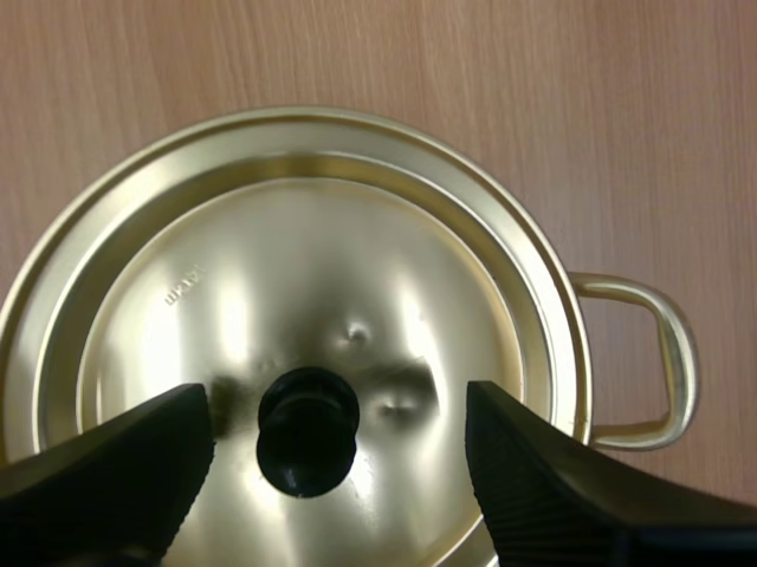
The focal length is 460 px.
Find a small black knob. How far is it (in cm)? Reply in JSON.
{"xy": [309, 429], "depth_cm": 11.3}
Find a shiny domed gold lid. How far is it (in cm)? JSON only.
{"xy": [297, 285], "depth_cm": 13.9}
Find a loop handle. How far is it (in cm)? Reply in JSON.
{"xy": [667, 356], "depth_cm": 12.8}
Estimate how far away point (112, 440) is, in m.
0.083
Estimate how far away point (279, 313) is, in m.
0.139
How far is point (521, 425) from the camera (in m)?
0.088
